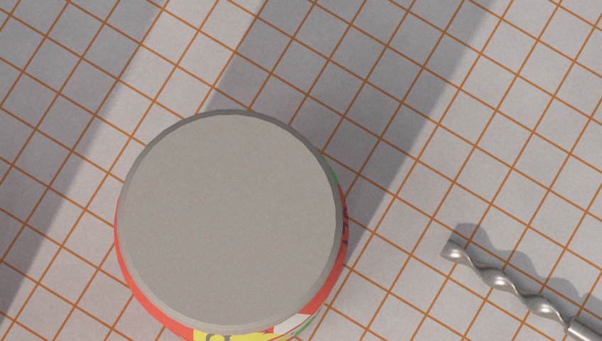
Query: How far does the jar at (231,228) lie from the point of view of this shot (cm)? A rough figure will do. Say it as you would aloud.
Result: Thirty-eight centimetres.
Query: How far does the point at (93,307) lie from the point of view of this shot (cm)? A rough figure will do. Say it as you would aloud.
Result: Forty-eight centimetres.
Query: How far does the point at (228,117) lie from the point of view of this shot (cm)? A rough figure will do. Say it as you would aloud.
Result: Thirty-nine centimetres.
